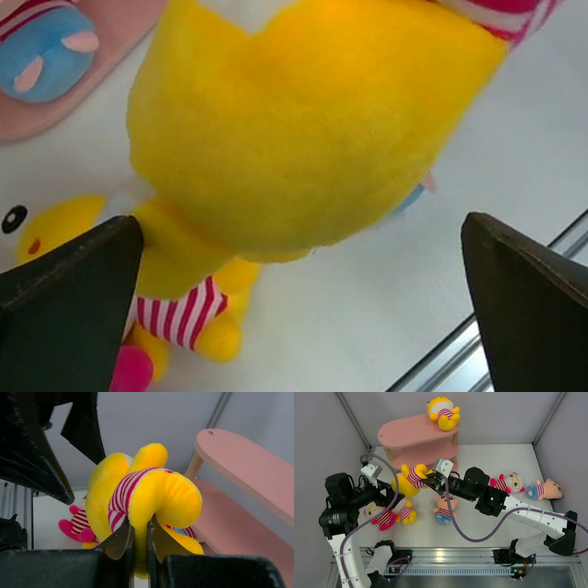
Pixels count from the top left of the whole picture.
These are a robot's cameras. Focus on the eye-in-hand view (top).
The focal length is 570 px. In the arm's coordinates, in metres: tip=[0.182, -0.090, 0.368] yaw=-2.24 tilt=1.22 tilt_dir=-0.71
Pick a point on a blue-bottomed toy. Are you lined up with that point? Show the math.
Blue-bottomed toy: pixel (35, 55)
Going straight down, the gripper lands at: (298, 229)
Gap right in the picture ~ -0.174 m
Gap up in the picture ~ 0.185 m
Picture right, in the arm's axes = (cos(yaw), sin(yaw)) = (cos(-2.24), sin(-2.24)) = (-0.620, -0.784)
Picture up, in the arm's axes = (-sin(yaw), cos(yaw)) = (0.784, -0.620)
Move = gap right * picture right + gap up * picture up = -0.174 * (-0.620, -0.784) + 0.185 * (0.784, -0.620) = (0.253, 0.022) m
Target = tip + move = (0.182, -0.090) + (0.253, 0.022) = (0.435, -0.068) m
Distance to move = sqrt(0.253**2 + 0.022**2) = 0.254 m
Lined up (within 0.02 m)? 0.254 >= 0.02, so no
